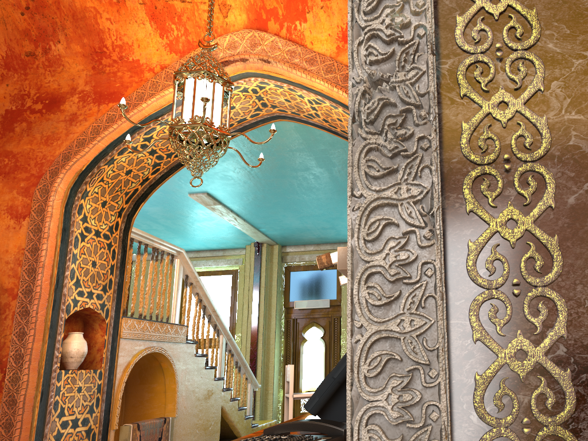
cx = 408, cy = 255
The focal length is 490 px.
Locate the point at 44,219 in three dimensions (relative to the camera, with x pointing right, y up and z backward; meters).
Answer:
(-3.64, 0.36, -4.83)

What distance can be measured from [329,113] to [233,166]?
2.88m

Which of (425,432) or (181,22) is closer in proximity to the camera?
(425,432)

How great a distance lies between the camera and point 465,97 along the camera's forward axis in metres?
1.39

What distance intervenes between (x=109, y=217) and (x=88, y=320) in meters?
1.19

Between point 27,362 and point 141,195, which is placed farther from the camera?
point 141,195

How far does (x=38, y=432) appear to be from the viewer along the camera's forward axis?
4577 millimetres

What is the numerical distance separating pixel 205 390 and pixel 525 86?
781 centimetres

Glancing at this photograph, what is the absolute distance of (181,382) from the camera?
7121mm

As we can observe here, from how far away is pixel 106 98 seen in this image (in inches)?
204

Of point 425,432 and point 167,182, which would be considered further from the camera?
point 167,182

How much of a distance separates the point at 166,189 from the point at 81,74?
3502 mm

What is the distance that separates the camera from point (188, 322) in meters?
7.55

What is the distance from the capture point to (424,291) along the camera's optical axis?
1.18 meters

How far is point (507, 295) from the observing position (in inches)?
49.8

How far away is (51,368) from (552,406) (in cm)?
529

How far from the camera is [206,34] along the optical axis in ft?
13.8

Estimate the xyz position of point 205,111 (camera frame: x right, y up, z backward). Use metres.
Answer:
(-1.48, 1.03, -3.48)

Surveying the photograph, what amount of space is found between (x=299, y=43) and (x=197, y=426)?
5781mm

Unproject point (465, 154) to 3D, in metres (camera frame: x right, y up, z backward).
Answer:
(0.14, 0.28, -1.35)

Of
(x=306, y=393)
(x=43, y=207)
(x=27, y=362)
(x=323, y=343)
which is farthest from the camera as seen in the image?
(x=323, y=343)

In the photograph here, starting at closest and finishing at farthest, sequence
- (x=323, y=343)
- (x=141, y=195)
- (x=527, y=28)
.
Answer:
(x=527, y=28), (x=141, y=195), (x=323, y=343)

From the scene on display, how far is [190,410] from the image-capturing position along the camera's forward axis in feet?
24.0
